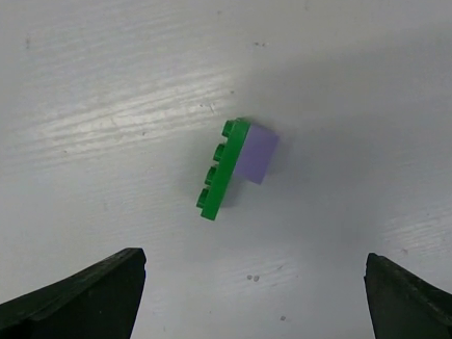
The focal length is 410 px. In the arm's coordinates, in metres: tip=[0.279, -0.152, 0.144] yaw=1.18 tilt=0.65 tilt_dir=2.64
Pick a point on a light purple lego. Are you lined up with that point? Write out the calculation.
Light purple lego: pixel (261, 142)
Going straight down, the gripper lands at: (245, 191)
Error right in the image ≈ 0.009 m
Error up in the image ≈ 0.035 m
Image right, in the arm's axes = (cos(yaw), sin(yaw)) = (cos(1.18), sin(1.18)) = (0.381, 0.925)
Image up, in the arm's axes = (-sin(yaw), cos(yaw)) = (-0.925, 0.381)
Move = error right * image right + error up * image up = 0.009 * (0.381, 0.925) + 0.035 * (-0.925, 0.381) = (-0.029, 0.022) m
Target = tip + move = (0.279, -0.152) + (-0.029, 0.022) = (0.250, -0.130) m
Length of the move = sqrt((-0.029)^2 + 0.022^2) = 0.036 m
Lined up (within 0.02 m)? 0.036 >= 0.02, so no
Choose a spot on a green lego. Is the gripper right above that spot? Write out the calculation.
Green lego: pixel (235, 130)
Going straight down, the gripper lands at: (245, 191)
Error right in the image ≈ -0.006 m
Error up in the image ≈ 0.043 m
Image right, in the arm's axes = (cos(yaw), sin(yaw)) = (cos(1.18), sin(1.18)) = (0.381, 0.925)
Image up, in the arm's axes = (-sin(yaw), cos(yaw)) = (-0.925, 0.381)
Move = error right * image right + error up * image up = -0.006 * (0.381, 0.925) + 0.043 * (-0.925, 0.381) = (-0.042, 0.011) m
Target = tip + move = (0.279, -0.152) + (-0.042, 0.011) = (0.237, -0.141) m
Length of the move = sqrt((-0.042)^2 + 0.011^2) = 0.043 m
Lined up (within 0.02 m)? 0.043 >= 0.02, so no
